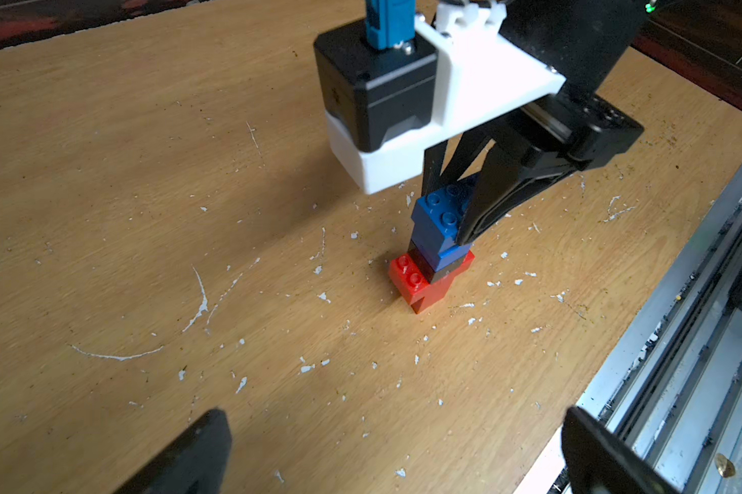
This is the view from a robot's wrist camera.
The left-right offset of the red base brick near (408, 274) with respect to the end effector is 18 mm right.
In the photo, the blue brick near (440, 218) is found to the right of the gripper.
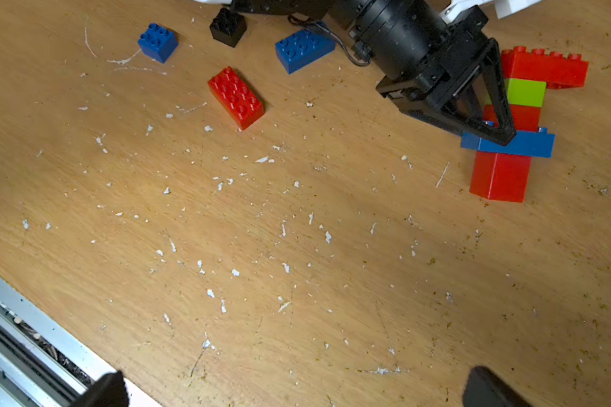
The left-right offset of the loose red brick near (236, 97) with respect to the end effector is 58 mm left.
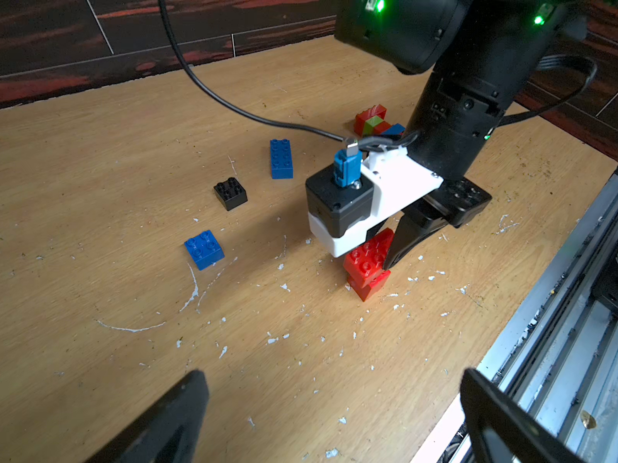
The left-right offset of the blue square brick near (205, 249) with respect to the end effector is 140 mm left.
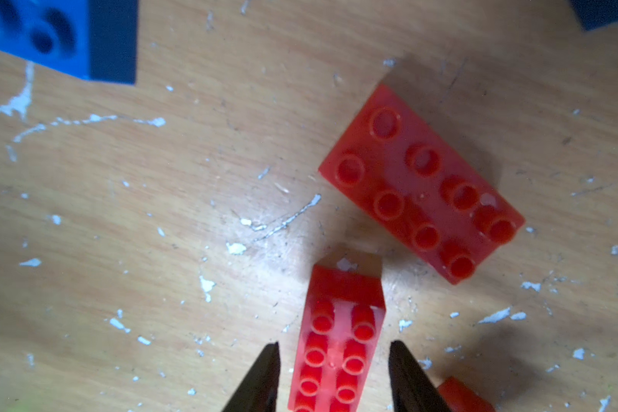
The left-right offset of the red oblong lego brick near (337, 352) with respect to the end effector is 3 mm right.
